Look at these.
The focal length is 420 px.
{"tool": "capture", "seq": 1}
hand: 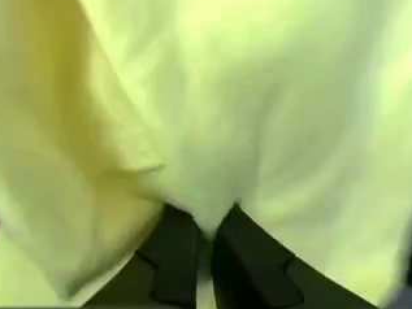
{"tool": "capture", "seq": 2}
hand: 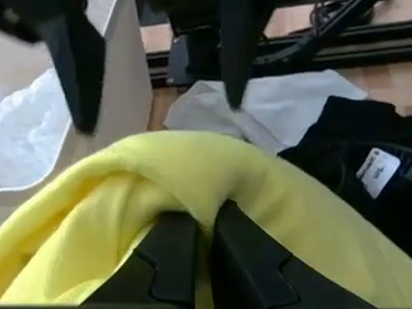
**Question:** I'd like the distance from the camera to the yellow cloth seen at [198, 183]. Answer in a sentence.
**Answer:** I'd say 9.6 centimeters.

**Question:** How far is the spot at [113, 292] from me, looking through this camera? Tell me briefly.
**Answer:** Somewhere near 6.0 centimeters.

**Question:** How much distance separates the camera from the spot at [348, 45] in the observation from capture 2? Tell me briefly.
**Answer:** About 70.0 centimeters.

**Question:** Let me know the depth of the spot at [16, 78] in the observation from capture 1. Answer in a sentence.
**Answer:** That's 10.0 centimeters.

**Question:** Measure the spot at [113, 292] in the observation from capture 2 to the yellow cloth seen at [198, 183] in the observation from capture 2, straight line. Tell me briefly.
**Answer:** About 4.0 centimeters.

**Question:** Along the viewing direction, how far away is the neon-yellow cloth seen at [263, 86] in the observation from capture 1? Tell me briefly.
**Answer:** Roughly 11.9 centimeters from the viewpoint.

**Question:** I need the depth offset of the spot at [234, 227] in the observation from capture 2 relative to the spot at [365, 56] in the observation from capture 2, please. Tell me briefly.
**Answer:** Approximately -57.9 centimeters.

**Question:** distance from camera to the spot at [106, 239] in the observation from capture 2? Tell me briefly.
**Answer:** About 9.6 centimeters.

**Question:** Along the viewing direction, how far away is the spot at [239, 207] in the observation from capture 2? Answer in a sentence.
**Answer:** It's about 10.5 centimeters away.

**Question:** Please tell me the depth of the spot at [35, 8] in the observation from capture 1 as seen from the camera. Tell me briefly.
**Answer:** Somewhere near 10.2 centimeters.

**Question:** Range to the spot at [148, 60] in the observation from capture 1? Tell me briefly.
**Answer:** Maybe 10.9 centimeters.

